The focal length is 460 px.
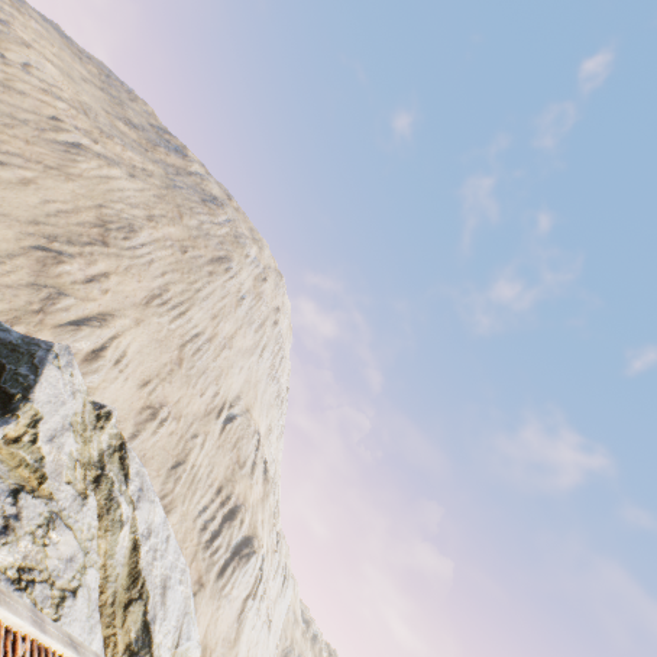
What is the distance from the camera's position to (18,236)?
112 ft

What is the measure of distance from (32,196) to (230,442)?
2874 centimetres

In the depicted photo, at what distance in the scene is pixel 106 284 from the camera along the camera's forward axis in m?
39.8

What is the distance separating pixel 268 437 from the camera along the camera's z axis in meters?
70.7

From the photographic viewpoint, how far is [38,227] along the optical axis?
119ft

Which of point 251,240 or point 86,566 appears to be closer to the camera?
point 86,566

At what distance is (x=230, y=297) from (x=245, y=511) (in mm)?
28583

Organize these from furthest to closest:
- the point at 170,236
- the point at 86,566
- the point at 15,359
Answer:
the point at 170,236 → the point at 15,359 → the point at 86,566

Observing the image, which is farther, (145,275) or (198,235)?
(198,235)

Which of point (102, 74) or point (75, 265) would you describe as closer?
point (75, 265)

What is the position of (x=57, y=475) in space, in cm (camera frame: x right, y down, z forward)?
(-781, 428, 1338)

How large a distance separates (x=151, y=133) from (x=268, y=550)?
6061 cm

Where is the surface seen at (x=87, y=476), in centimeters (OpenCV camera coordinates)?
(-761, 474, 1461)

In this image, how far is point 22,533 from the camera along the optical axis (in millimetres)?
11415

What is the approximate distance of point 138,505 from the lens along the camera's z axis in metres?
16.2

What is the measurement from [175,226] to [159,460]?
1175 inches

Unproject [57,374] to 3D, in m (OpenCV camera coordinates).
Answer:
(-8.82, 1.58, 15.43)

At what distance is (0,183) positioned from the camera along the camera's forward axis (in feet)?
115

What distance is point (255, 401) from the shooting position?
215 ft

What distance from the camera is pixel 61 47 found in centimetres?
6407

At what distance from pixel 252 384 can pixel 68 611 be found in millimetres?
54597

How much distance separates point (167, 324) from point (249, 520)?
71.0 feet

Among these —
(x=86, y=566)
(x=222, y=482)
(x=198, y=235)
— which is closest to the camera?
(x=86, y=566)
